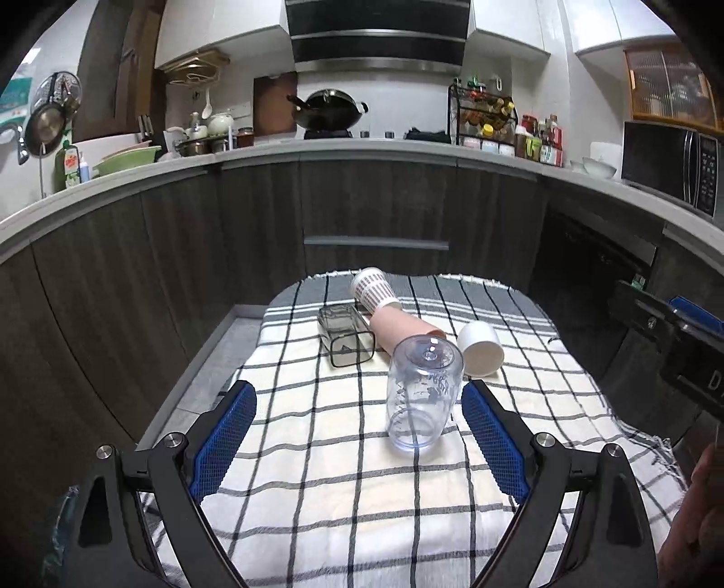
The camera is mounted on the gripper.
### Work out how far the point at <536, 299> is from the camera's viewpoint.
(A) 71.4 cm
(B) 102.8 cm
B

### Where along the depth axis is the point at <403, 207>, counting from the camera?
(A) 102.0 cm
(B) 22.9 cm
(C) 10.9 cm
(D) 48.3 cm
A

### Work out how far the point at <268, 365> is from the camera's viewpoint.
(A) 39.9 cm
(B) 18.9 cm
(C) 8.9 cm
A

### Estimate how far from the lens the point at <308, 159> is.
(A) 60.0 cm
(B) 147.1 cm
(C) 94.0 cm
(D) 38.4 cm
C

